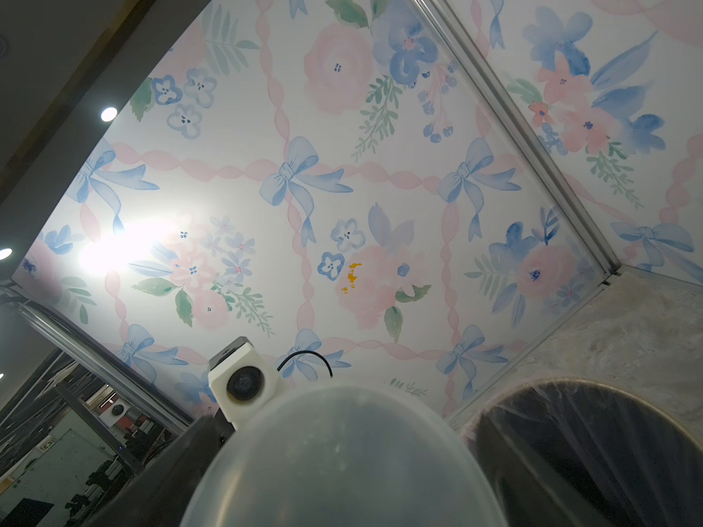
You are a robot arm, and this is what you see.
Euclidean the spot at (253, 335)–the spot at (435, 317) (centimetres) = 43.3
the spot at (494, 84) camera depth (centimetres) = 58.4
estimated depth of the spot at (679, 20) (centimetres) = 31.1
distance between the spot at (583, 446) and the spot at (679, 20) (centimetres) = 44.0
the spot at (387, 343) camera depth (centimetres) = 71.9
